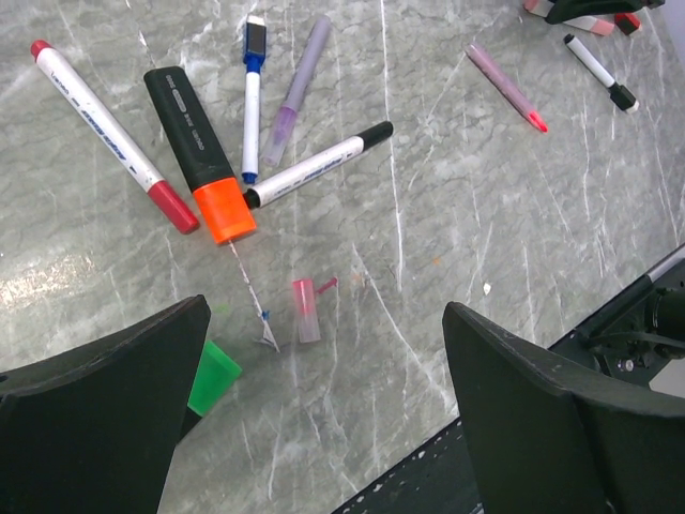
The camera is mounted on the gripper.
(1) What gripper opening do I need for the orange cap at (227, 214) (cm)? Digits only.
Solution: 2.5
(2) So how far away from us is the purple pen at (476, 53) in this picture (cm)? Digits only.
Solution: 36.1
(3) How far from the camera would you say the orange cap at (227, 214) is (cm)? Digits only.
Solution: 24.0
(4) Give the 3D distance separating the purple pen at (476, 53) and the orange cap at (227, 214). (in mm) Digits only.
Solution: 268
